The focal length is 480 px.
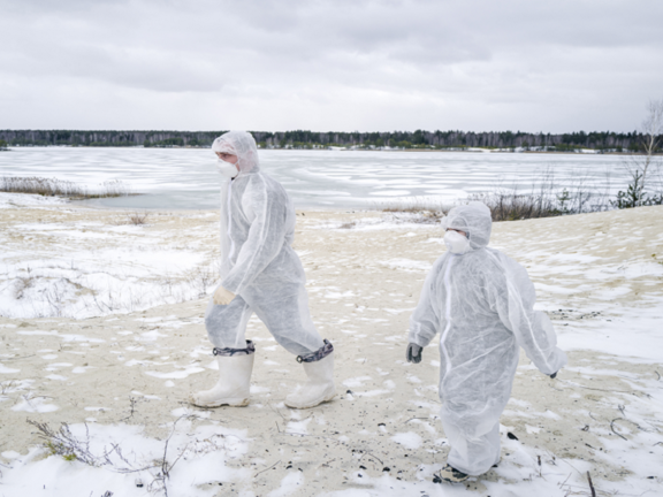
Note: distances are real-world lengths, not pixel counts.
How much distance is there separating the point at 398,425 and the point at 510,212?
15.0 meters

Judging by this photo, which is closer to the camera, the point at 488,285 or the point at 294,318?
the point at 488,285

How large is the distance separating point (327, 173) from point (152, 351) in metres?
39.2

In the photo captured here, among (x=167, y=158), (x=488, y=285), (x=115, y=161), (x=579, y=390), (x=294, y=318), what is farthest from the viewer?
(x=167, y=158)

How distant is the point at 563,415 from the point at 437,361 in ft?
4.10

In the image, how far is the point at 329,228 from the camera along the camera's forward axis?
14.6 meters

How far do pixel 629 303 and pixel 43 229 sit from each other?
13.3 m

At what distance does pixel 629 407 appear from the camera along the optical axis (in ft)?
10.7

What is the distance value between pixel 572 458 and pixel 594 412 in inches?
27.4

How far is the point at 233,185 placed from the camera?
2.87 metres

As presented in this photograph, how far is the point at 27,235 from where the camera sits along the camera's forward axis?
11.4 m

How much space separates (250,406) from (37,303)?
4.77 metres

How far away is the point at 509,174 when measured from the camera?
39189mm

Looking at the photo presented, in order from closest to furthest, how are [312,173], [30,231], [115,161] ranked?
1. [30,231]
2. [312,173]
3. [115,161]

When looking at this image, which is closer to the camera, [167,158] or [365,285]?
[365,285]

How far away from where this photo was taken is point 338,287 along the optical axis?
743cm

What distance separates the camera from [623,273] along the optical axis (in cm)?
739

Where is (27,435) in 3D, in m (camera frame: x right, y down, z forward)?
(-1.65, 1.01, 2.49)

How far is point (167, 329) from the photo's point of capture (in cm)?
500

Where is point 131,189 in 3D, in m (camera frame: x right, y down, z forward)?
(-12.39, -3.68, 28.95)

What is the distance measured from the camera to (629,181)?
31.6 metres

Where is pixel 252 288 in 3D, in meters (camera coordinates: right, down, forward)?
(-0.48, 0.24, 2.87)

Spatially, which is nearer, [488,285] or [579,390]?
[488,285]
